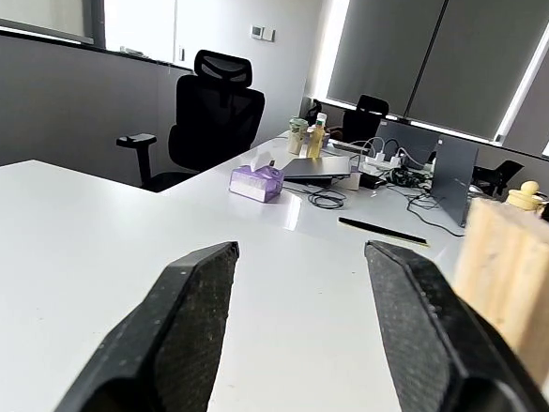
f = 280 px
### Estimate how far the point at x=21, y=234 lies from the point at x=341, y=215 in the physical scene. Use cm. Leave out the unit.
59.5

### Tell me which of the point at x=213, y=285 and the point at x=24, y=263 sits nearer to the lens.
point at x=213, y=285

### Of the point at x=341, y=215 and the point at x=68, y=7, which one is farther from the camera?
point at x=68, y=7

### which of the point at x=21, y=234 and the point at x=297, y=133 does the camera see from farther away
point at x=297, y=133

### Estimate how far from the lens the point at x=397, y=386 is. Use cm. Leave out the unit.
6.9

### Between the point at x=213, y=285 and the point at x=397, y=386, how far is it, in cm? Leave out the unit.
5.6

